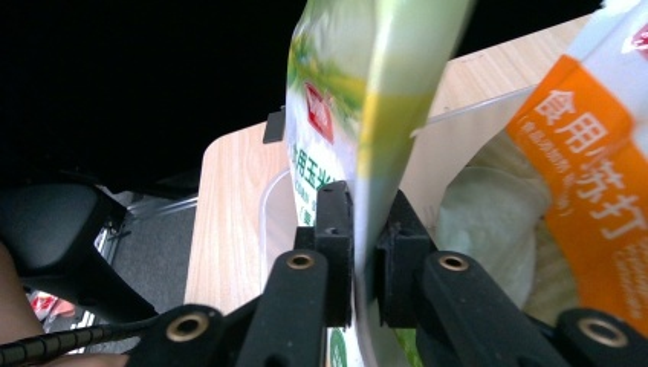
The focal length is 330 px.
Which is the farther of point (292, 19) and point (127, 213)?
point (127, 213)

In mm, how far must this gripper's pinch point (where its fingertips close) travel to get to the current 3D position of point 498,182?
82

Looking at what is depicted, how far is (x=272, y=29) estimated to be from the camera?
0.80 m

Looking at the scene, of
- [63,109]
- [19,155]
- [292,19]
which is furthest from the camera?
[19,155]

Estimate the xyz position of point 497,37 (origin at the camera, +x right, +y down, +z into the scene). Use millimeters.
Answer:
(467, -392, 887)

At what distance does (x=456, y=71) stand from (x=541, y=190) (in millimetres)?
232

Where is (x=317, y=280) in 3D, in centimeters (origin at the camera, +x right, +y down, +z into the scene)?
(-0.1, 1.8, 6.2)

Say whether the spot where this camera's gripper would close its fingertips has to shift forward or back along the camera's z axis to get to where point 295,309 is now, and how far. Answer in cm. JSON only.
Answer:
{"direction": "back", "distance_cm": 5.8}

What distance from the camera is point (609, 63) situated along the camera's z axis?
117 mm

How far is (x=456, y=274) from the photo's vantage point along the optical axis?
64mm

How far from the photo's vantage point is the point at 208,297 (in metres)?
0.26

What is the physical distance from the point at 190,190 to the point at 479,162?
126.8 cm

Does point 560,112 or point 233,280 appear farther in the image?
point 233,280

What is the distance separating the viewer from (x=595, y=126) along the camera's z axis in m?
0.12

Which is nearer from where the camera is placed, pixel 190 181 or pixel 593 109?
pixel 593 109

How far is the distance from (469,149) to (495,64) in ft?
0.58

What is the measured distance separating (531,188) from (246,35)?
2.626 ft

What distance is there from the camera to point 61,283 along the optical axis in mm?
317

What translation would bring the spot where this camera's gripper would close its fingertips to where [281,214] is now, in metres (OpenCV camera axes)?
(-0.032, 0.011, 0.076)

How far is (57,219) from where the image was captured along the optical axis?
28.8 centimetres

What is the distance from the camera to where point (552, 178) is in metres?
0.13

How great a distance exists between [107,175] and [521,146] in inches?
49.15

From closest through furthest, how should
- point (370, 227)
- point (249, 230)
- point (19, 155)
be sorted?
1. point (370, 227)
2. point (249, 230)
3. point (19, 155)

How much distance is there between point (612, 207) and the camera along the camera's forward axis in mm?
109

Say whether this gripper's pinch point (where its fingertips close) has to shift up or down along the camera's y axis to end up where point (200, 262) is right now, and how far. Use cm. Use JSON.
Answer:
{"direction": "down", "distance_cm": 6.2}

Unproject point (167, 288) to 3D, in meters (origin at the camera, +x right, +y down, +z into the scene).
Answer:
(-0.513, 0.344, 1.086)

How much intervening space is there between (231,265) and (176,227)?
1066 millimetres
